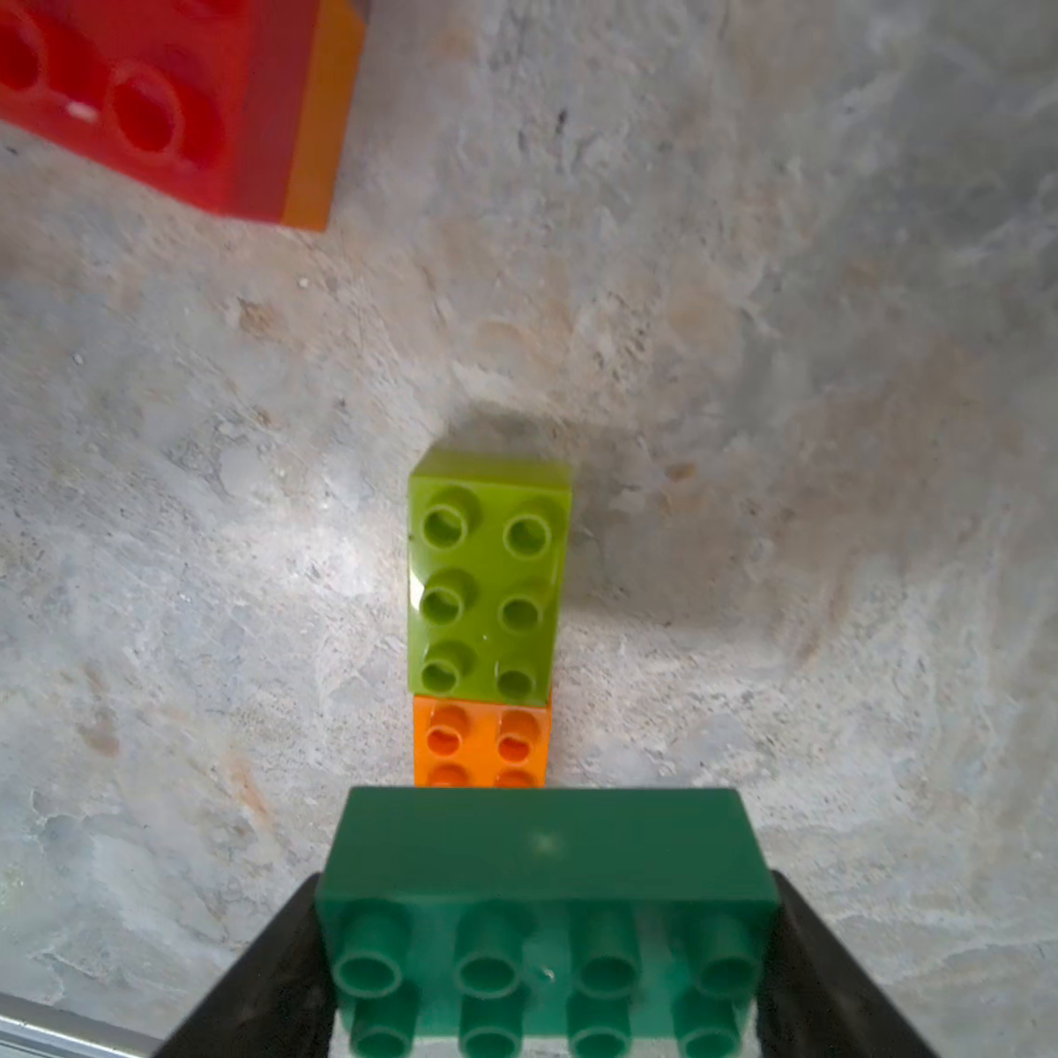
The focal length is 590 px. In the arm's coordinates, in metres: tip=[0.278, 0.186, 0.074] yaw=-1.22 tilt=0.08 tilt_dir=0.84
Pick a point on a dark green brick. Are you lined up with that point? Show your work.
Dark green brick: at (541, 847)
Where the gripper would land: (536, 899)
Error right in the picture: about 0.001 m
Error up in the picture: about 0.018 m
Picture right, in the arm's axes = (cos(yaw), sin(yaw)) = (cos(-1.22), sin(-1.22)) = (0.344, -0.939)
Picture up, in the arm's axes = (-sin(yaw), cos(yaw)) = (0.939, 0.344)
Move = error right * picture right + error up * picture up = 0.001 * (0.344, -0.939) + 0.018 * (0.939, 0.344) = (0.017, 0.005) m
Target = tip + move = (0.278, 0.186) + (0.017, 0.005) = (0.295, 0.191) m
Distance to move = sqrt(0.017^2 + 0.005^2) = 0.018 m
Lined up (within 0.02 m)? 0.018 < 0.02, so yes
